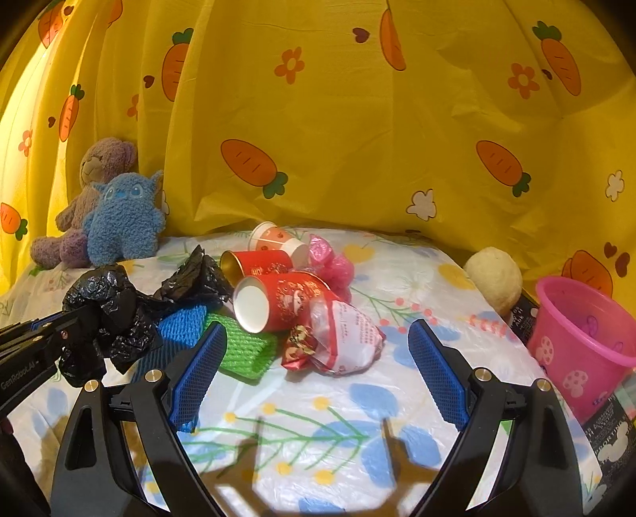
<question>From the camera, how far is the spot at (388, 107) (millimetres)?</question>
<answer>320 mm, roughly.</answer>
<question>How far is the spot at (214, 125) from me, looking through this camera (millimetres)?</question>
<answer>Somewhere near 408 mm.</answer>
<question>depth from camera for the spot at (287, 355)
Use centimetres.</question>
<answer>I'd estimate 19.4 cm.</answer>
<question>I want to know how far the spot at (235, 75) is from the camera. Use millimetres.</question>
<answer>Depth: 380 mm.</answer>
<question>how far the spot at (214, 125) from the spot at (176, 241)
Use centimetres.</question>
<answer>The distance is about 25.3 cm.</answer>
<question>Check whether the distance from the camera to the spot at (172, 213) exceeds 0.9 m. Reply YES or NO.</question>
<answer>NO</answer>
